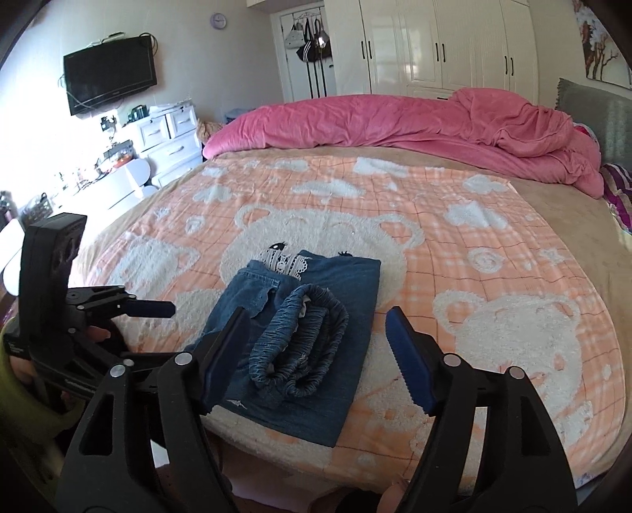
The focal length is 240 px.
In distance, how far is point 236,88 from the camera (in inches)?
84.85

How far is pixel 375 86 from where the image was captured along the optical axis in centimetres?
214.0

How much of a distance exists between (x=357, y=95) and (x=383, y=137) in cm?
23.6

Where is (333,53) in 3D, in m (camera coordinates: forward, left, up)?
(2.012, -0.194, 2.175)

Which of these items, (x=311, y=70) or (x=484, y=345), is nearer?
(x=484, y=345)

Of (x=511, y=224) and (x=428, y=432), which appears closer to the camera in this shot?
(x=428, y=432)

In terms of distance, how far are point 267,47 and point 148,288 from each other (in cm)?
349.3

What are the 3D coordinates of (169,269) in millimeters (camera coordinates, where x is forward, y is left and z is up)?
(380, 262, -32)

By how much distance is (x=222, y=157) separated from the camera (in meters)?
0.963

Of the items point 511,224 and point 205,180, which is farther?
point 205,180

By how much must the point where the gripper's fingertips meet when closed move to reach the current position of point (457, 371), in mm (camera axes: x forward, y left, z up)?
(-64, -47, -5)

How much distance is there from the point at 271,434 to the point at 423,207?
44.0 centimetres

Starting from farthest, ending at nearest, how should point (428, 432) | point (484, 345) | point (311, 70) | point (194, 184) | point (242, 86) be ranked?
point (311, 70)
point (242, 86)
point (194, 184)
point (484, 345)
point (428, 432)

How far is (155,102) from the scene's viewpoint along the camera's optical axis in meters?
1.363

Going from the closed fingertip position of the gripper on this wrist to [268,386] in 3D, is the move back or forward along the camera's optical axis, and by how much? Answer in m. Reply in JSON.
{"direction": "forward", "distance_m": 0.048}

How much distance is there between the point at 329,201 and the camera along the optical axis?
500 mm

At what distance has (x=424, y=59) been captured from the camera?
1.730m

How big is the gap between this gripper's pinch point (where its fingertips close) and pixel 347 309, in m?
0.134

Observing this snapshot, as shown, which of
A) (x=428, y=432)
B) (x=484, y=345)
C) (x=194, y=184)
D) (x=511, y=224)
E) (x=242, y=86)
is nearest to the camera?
(x=428, y=432)

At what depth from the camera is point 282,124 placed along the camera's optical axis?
87.5 cm

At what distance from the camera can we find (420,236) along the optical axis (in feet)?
1.221

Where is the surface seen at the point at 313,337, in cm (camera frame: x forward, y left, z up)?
(20.2, 0.2, -7.4)

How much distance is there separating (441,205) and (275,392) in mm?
445

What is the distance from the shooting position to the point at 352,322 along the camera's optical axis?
242mm

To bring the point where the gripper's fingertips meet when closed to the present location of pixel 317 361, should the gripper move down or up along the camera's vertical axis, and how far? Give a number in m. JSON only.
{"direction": "down", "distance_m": 0.057}

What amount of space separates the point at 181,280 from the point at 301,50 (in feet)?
11.471

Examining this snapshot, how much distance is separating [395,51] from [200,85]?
1.987 meters
